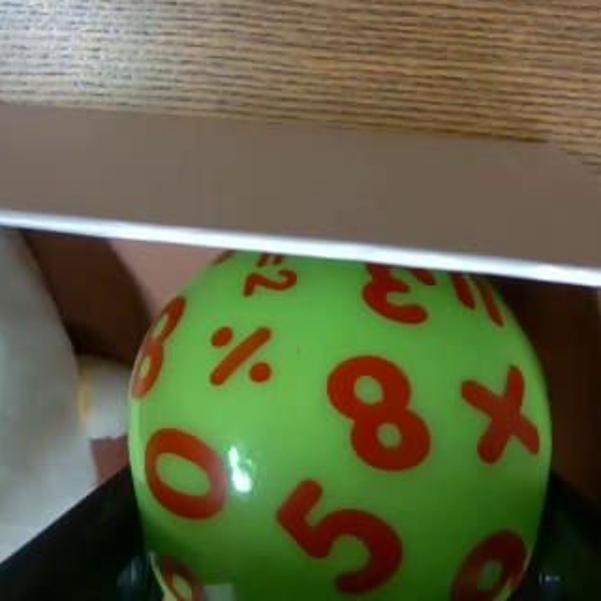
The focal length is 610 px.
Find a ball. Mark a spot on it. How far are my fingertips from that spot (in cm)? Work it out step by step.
Where the fingertips would meet: pixel (350, 484), depth ≈ 9.5 cm
Ball: pixel (339, 423), depth ≈ 6.9 cm
Ahead = object depth - fingertip depth = 6.9 - 9.5 = -2.6 cm
Right of the fingertips ≈ -0.1 cm
Down from the fingertips ≈ -1.6 cm
Straight-line distance = √(ahead² + right² + down²) = √((-2.6)² + (-0.1)² + (-1.6)²) = 3.1 cm
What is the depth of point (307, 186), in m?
0.09
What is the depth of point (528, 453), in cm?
7.7
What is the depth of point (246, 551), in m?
0.07
